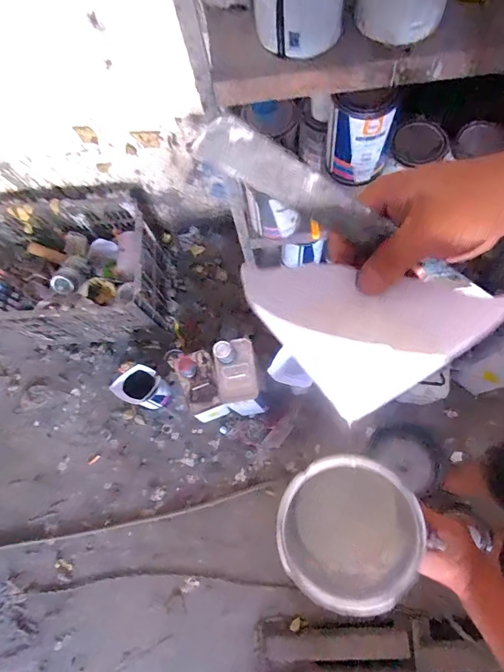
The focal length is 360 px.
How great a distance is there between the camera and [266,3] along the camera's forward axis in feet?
1.541

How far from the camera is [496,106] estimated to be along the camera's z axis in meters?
0.666

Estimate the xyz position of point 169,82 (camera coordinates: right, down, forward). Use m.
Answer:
(-0.172, -0.535, 0.884)

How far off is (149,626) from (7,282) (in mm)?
1198

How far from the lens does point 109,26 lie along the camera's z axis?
0.778 m

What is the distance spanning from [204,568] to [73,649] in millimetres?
468

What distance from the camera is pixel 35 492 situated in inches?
47.94

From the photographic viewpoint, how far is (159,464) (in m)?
1.178

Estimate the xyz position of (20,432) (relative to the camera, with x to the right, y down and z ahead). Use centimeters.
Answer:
(-78.8, 34.6, 127.8)

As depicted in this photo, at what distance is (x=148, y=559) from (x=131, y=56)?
1.310 metres

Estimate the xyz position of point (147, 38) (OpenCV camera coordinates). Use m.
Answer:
(-0.192, -0.553, 0.793)

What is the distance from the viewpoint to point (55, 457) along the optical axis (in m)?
1.235

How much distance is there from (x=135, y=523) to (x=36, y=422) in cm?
49.3

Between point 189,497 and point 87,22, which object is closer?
point 87,22

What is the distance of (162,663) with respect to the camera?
3.406ft

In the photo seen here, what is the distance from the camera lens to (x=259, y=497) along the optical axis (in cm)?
111.1

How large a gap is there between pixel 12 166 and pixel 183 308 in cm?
58.5

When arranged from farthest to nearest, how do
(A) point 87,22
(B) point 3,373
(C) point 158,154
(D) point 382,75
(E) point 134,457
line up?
(B) point 3,373 → (E) point 134,457 → (C) point 158,154 → (A) point 87,22 → (D) point 382,75

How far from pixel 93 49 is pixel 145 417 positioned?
92.7 cm

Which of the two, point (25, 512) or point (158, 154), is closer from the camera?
point (158, 154)

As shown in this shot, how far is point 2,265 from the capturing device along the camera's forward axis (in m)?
1.272

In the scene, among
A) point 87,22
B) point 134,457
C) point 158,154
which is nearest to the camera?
point 87,22

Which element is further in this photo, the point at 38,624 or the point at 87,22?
the point at 38,624
